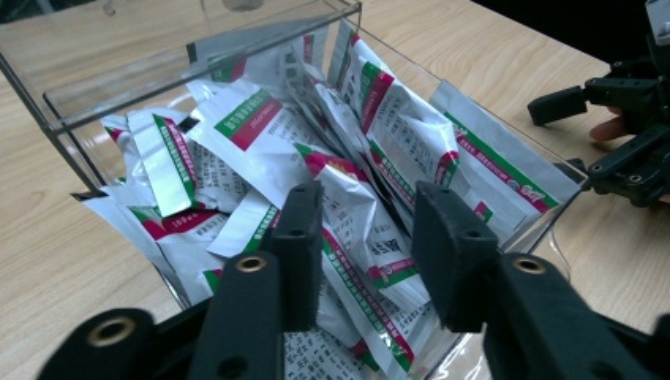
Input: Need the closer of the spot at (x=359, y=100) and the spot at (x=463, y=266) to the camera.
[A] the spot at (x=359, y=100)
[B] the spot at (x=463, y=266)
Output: B
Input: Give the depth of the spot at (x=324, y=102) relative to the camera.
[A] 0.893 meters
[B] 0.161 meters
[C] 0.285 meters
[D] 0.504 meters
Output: B
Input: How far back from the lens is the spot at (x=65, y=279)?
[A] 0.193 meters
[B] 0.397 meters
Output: A
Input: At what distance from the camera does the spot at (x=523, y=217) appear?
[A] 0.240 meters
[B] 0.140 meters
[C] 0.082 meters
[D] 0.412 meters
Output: B
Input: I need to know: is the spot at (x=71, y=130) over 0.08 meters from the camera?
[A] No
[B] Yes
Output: B
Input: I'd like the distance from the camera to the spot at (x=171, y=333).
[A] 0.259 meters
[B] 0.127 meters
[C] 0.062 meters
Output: C
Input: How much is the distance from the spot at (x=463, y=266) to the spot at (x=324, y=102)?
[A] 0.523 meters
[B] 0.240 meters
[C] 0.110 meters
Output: C
